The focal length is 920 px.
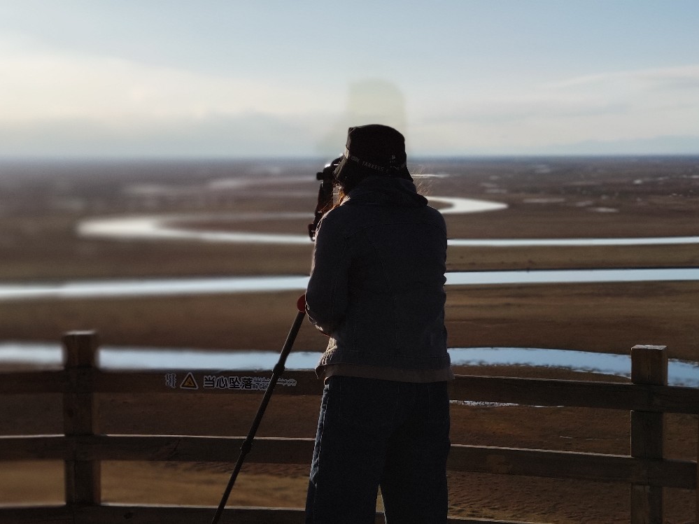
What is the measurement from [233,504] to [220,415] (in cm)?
343

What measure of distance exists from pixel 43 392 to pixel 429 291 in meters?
2.59

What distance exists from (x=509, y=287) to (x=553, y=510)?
16.9m

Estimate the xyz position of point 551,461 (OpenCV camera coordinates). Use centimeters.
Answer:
(95, 94, 436)

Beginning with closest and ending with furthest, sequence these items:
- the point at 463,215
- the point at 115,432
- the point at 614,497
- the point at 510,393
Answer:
the point at 510,393, the point at 614,497, the point at 115,432, the point at 463,215

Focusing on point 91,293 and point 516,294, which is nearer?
point 516,294

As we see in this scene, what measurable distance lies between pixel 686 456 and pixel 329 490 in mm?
7270

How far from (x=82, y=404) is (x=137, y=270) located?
29.0m

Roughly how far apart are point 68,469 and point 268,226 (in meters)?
43.9

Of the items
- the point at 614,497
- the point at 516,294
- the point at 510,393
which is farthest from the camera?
the point at 516,294

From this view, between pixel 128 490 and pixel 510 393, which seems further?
pixel 128 490

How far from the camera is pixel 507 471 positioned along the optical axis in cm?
438

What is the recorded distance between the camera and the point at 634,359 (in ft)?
14.1

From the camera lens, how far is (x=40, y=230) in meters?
54.6

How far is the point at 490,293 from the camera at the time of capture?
22.6m

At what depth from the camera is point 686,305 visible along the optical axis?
844 inches

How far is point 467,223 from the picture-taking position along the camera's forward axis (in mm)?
43108

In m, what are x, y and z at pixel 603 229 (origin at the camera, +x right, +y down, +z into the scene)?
(11.51, -1.49, 42.21)

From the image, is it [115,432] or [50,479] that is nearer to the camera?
[50,479]

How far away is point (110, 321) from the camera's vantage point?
21.4 metres

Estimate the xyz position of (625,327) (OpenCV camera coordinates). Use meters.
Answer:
(5.52, 1.30, 18.63)

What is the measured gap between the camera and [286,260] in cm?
3226

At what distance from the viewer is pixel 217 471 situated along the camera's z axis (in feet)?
28.5
